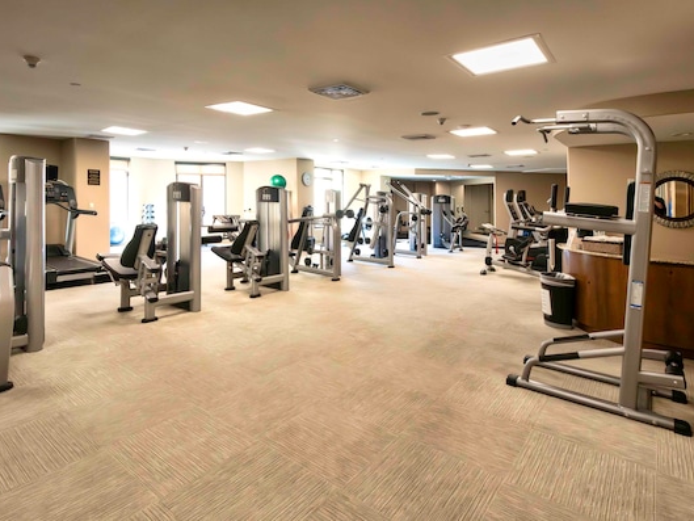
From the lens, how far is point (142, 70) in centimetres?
364

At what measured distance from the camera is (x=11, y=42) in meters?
2.94

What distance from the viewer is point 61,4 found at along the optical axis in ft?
7.91

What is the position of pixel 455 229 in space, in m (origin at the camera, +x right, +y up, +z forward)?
(2.99, 0.87, 11.87)

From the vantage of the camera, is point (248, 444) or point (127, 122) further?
point (127, 122)

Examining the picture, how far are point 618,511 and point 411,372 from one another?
60.4 inches

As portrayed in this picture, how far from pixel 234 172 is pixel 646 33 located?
10.4 m

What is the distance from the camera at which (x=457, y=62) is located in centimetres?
350

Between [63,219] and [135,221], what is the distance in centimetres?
299

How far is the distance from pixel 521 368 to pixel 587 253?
5.48ft

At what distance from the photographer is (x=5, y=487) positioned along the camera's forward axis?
1.73 m

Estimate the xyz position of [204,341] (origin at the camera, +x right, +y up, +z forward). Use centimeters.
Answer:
(-129, -73, 370)

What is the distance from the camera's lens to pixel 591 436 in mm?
2359

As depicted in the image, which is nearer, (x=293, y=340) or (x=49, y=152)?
(x=293, y=340)

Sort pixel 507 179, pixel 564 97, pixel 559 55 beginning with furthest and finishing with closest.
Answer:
pixel 507 179, pixel 564 97, pixel 559 55

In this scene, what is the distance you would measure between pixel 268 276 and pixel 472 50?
12.9 feet

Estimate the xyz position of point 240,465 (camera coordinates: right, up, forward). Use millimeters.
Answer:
(-508, -974, 1969)

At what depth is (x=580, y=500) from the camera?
1832mm

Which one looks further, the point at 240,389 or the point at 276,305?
the point at 276,305

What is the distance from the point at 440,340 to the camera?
394 cm

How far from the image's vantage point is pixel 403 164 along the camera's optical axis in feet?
40.0

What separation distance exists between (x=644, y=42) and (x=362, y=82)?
7.10 ft

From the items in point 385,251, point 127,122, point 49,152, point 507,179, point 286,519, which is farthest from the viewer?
point 507,179
